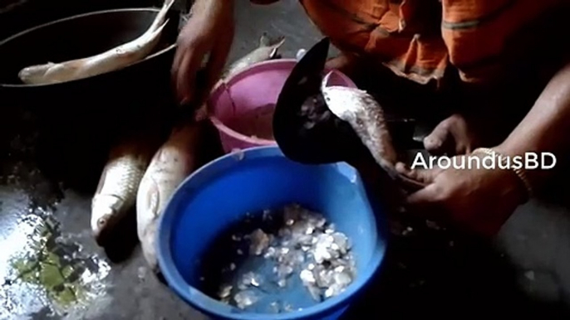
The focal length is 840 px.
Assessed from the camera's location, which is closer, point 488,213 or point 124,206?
point 488,213

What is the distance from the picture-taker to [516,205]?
3.80 feet

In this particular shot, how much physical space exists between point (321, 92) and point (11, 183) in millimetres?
680

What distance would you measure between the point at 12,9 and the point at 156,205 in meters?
0.64

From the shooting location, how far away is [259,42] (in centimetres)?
173

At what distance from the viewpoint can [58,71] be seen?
145cm

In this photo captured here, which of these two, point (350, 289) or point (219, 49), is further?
point (219, 49)

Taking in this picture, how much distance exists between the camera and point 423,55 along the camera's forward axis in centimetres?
132

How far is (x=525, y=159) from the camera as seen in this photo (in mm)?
1130

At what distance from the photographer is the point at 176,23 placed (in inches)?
60.4

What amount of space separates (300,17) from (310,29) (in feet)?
0.15

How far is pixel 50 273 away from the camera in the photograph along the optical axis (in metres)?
1.39

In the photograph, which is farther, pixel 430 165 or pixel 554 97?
pixel 430 165

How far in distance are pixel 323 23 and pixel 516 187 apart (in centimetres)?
46

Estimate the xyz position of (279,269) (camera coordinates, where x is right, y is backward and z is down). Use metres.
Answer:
(-0.01, -1.27, 0.17)

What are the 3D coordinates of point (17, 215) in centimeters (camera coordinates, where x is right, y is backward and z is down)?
(-48, -149, 10)

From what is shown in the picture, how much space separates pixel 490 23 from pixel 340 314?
1.49 feet

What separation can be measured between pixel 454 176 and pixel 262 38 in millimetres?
679

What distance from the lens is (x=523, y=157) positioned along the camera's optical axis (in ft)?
3.71

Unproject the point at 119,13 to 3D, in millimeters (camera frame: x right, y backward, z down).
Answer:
(-319, -1616, -282)

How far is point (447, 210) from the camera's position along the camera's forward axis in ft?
3.68
